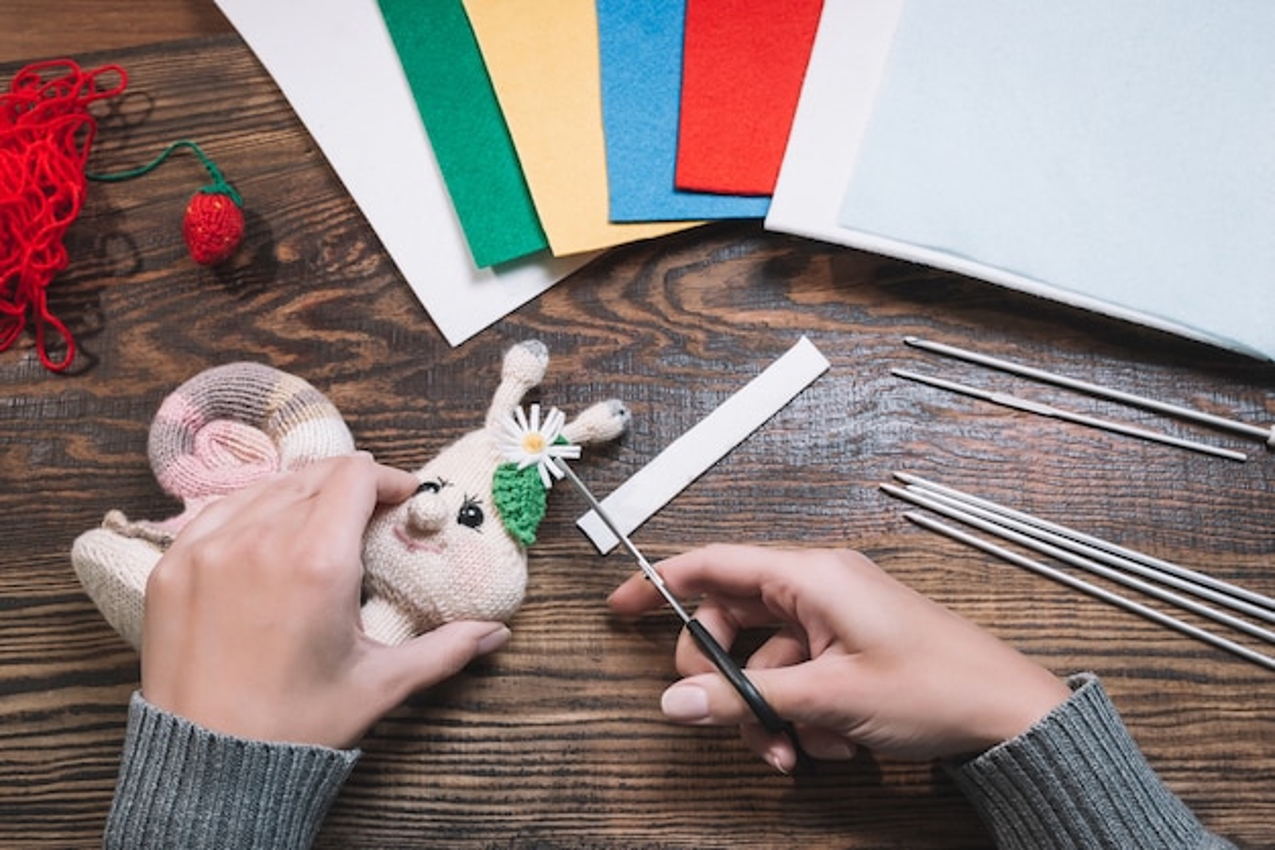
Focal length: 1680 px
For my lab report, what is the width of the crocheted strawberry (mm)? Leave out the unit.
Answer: 25
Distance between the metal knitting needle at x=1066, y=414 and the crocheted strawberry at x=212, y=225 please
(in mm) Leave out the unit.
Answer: 356
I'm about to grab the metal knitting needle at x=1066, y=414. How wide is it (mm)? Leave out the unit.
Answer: 4
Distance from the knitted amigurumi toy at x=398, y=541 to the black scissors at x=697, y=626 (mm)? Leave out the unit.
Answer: 118
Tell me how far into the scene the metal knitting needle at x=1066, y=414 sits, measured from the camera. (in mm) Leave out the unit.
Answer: 689
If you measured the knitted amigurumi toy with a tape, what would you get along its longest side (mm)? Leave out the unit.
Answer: 218
